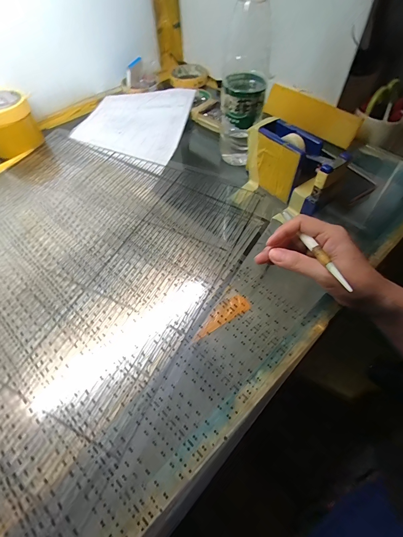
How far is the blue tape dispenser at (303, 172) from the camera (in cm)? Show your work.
Edge pixels: (248, 130), (340, 180)
Real span ≈ 14.5 cm
Span in the image = √((340 - 248)² + (180 - 130)²) = 105 px
Focal length ≈ 280 px
Depth = focal length × real span / span in the image = 280 × 14.5 / 105 = 38.7 cm
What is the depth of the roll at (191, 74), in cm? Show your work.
Edge pixels: (170, 75), (208, 77)
Real span ≈ 8.9 cm
Span in the image = √((208 - 170)² + (77 - 75)²) = 38 px
Depth = focal length × real span / span in the image = 280 × 8.9 / 38 = 65.6 cm
